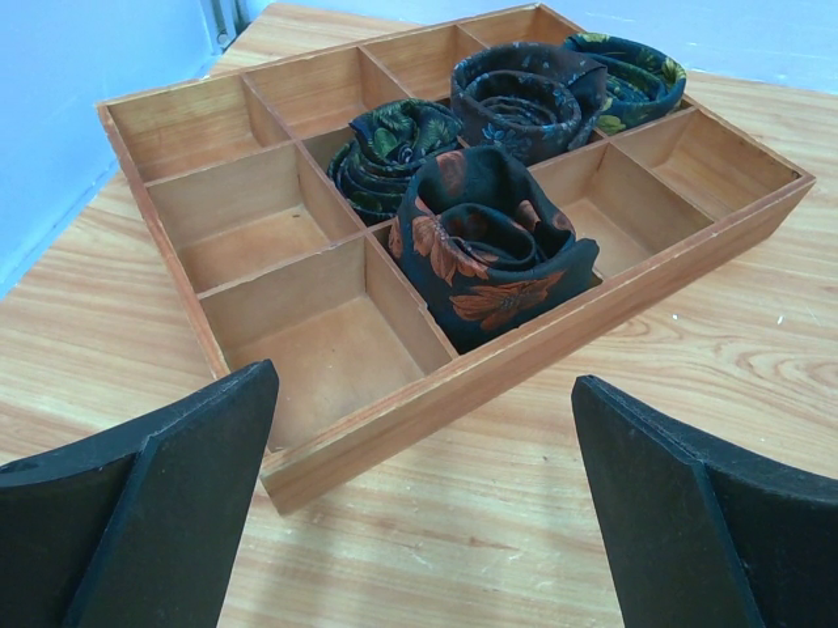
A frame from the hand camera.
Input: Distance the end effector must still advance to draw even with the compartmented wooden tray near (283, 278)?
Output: 8.4 cm
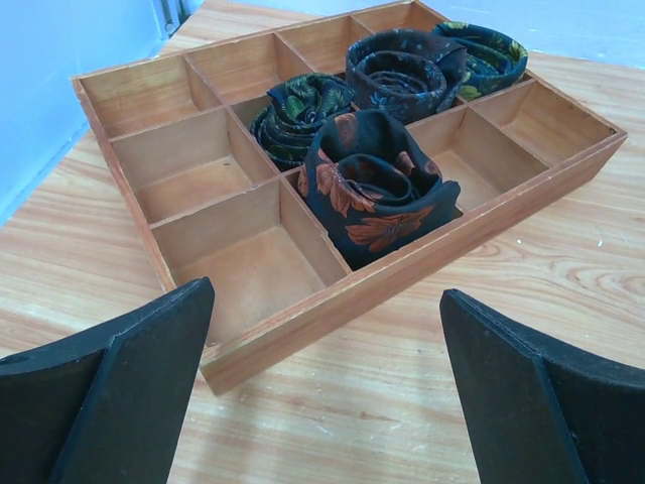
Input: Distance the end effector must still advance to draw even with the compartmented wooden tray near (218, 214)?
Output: 8.4 cm
